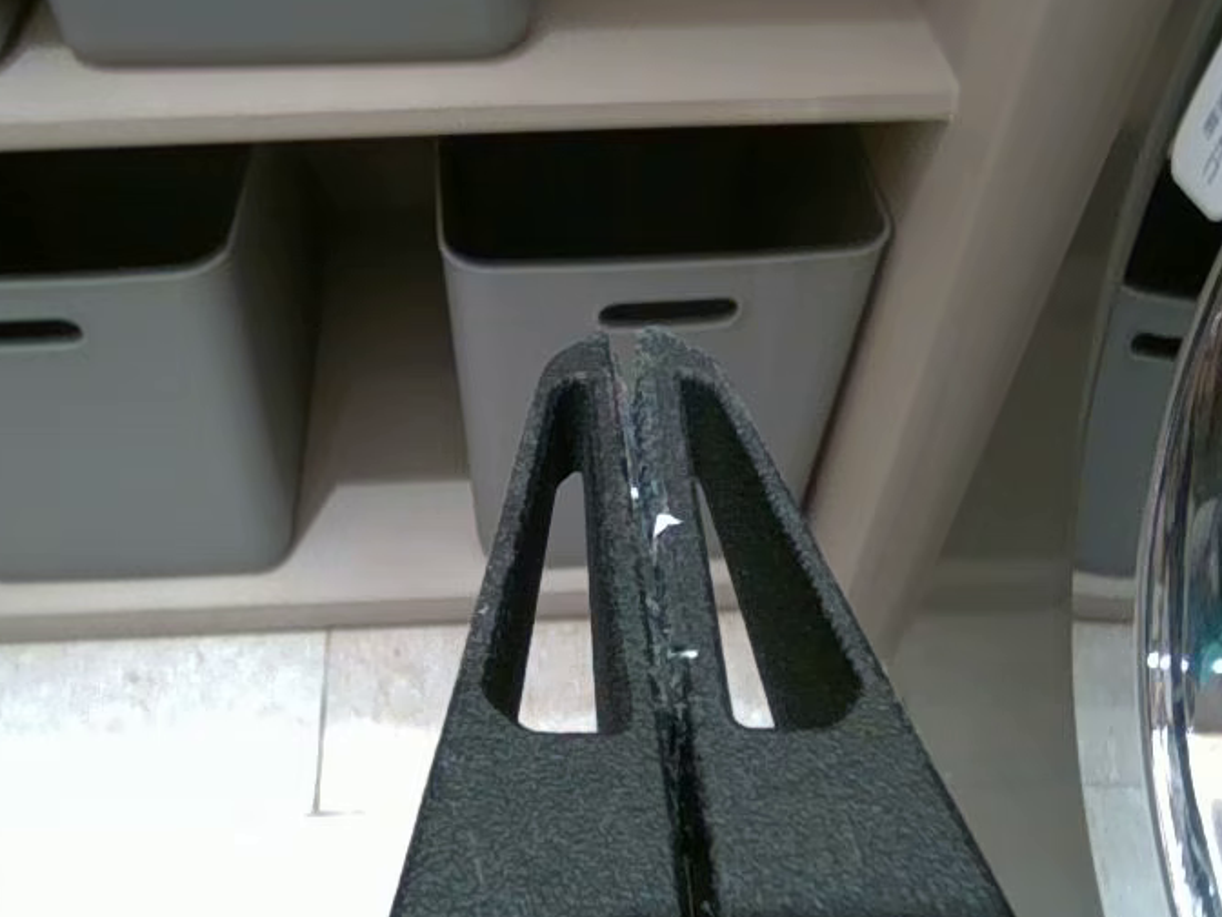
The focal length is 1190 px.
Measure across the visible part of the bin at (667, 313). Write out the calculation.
Real size ≈ 23.6 cm
Edges: (453, 341), (866, 289)
Size in the image = √((866 − 453)² + (341 − 289)²) = 416 px
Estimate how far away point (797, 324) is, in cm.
68.6
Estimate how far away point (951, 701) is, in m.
0.603
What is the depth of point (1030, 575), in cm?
51.4
